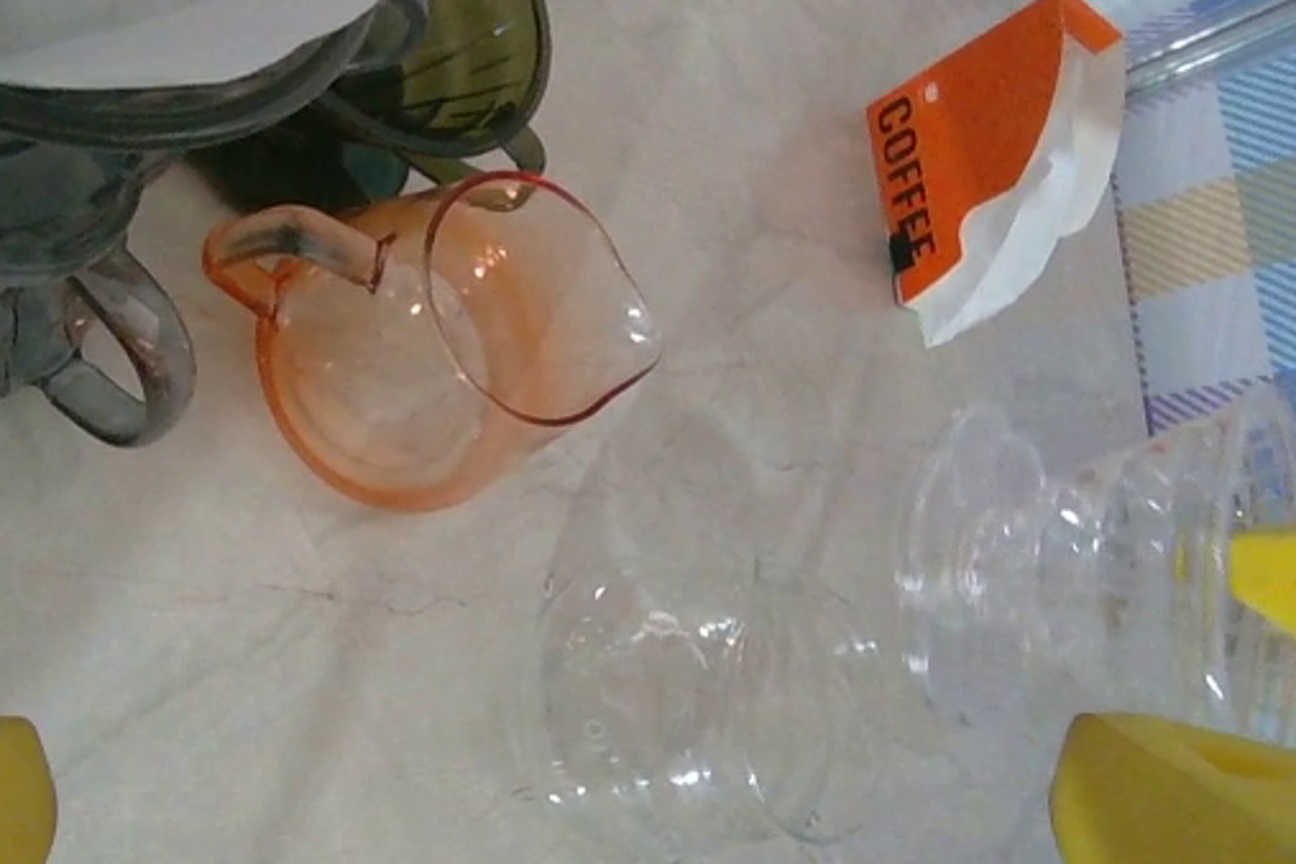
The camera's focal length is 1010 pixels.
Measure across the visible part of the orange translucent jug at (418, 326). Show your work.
True size ≈ 11.6 cm
Opposite edges: (269, 397), (606, 238)
Size in pixels = √((606 − 269)² + (397 − 238)²) = 373 px
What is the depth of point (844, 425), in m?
0.513
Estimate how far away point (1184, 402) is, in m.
0.809
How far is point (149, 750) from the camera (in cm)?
27.2
